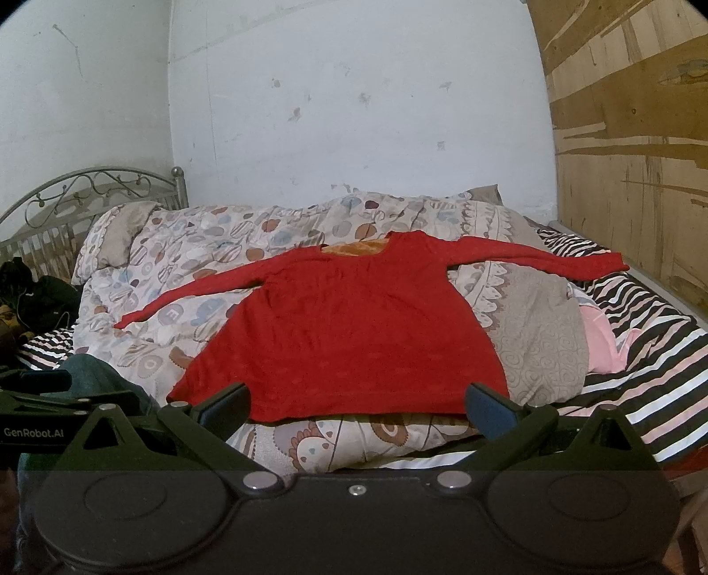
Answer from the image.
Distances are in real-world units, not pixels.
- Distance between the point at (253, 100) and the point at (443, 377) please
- That's roughly 201.3 centimeters.
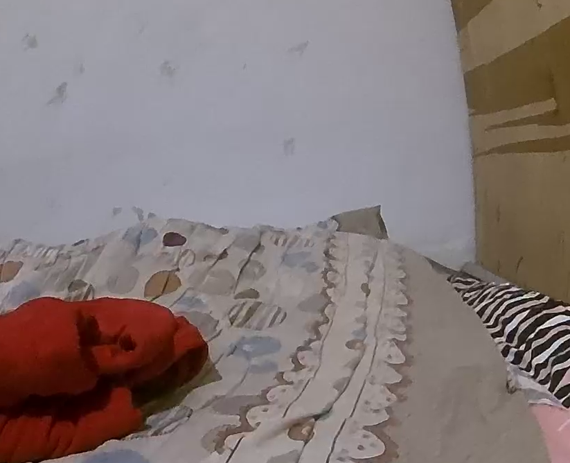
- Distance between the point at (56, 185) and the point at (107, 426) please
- That's roughly 153.9 centimeters.
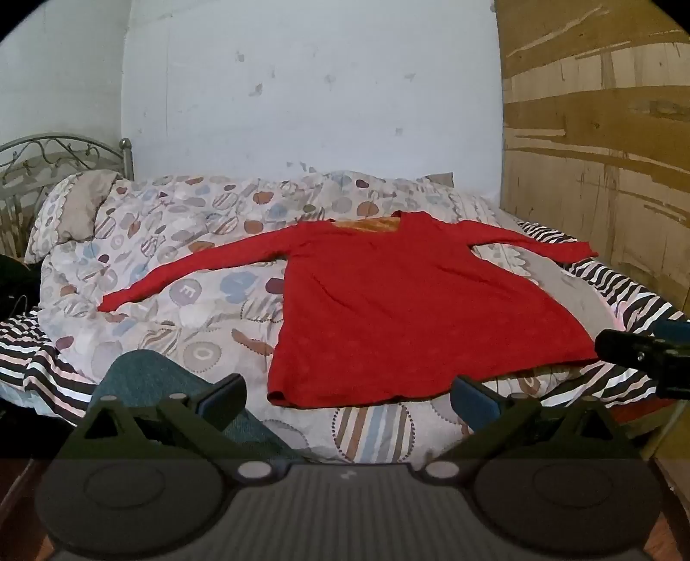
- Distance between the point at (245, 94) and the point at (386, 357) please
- That's roughly 176.6 centimeters.
